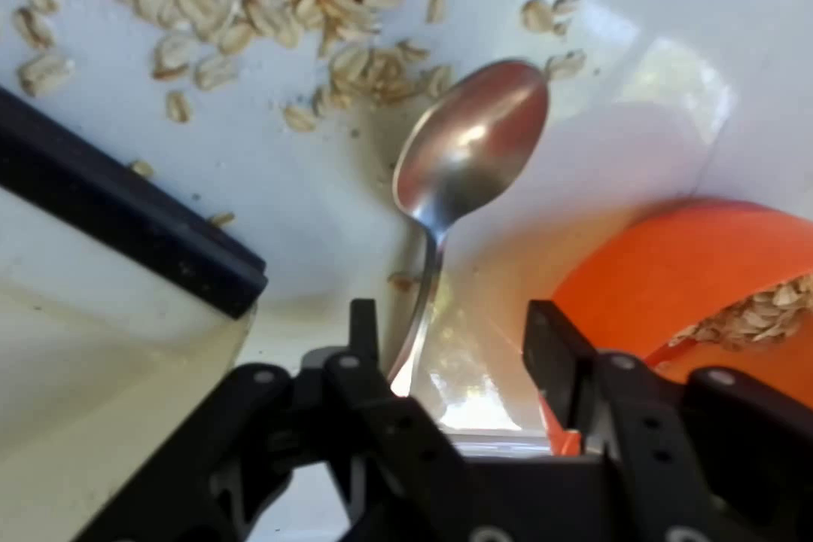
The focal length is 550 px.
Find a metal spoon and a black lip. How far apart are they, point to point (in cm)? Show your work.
Metal spoon: at (471, 142), depth ≈ 14.0 cm
Black lip: at (67, 173), depth ≈ 12.2 cm
Difference across the image ≈ 9.4 cm
Depth difference = 14.0 - 12.2 = 1.8 cm
Distance = √(difference across the image² + depth difference²) = √(9.4² + 1.8²) = 9.6 cm
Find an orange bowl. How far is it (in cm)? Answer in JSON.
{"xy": [692, 271], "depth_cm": 14.7}
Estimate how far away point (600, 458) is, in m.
0.10
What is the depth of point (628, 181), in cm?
16.8
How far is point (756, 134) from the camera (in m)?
0.17
